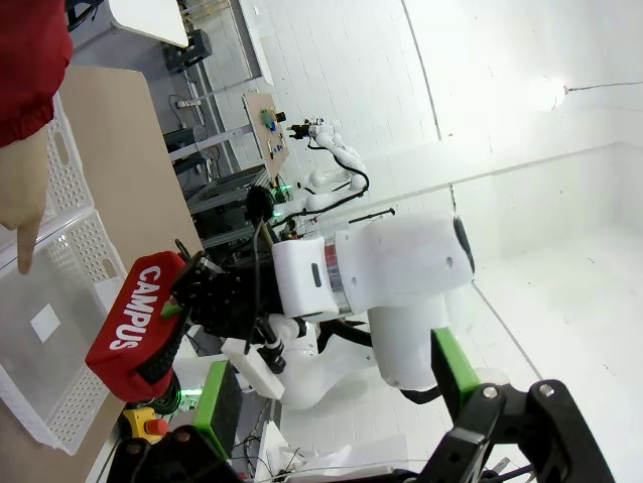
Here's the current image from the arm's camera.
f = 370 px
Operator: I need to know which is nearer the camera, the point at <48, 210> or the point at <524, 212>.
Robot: the point at <48, 210>
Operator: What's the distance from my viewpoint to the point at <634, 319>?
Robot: approx. 254 centimetres
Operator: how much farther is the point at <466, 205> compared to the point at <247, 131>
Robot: approx. 185 centimetres
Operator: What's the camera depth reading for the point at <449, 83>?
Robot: approx. 348 centimetres
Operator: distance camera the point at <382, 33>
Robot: approx. 332 centimetres
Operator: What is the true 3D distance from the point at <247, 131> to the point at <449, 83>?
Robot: approx. 244 centimetres
